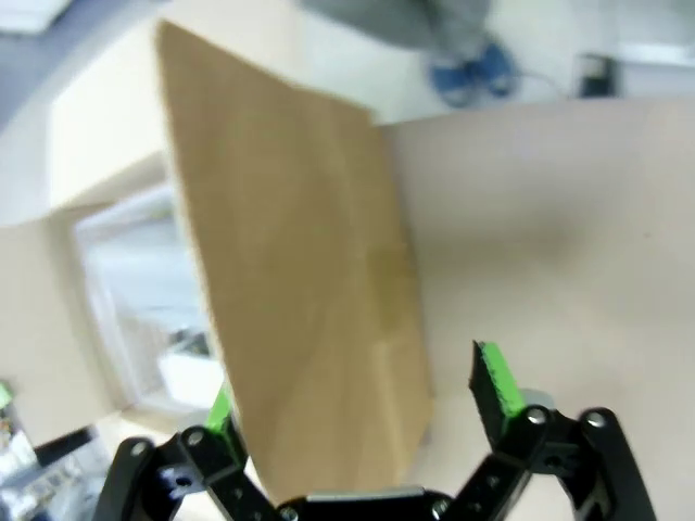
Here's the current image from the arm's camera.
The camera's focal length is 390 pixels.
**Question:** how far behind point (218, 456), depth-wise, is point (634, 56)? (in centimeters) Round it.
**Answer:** 11 cm

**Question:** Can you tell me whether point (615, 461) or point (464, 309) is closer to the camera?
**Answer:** Point (615, 461)

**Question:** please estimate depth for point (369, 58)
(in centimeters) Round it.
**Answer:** 28 cm

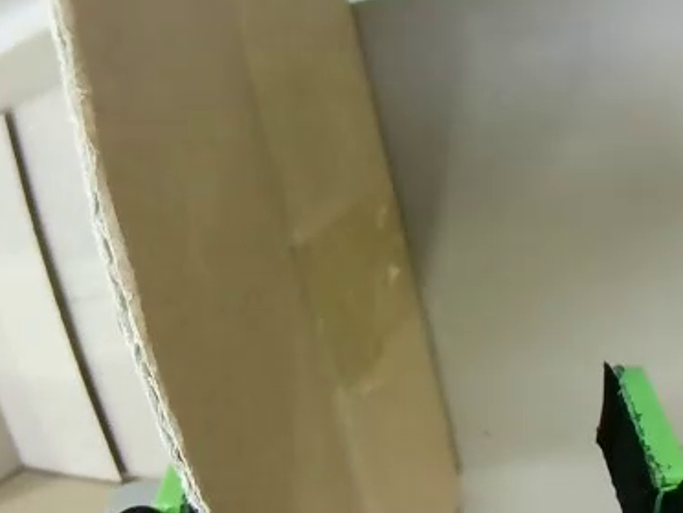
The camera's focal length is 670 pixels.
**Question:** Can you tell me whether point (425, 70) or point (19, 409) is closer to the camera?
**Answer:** Point (425, 70)

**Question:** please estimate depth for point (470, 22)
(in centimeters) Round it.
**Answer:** 26 cm

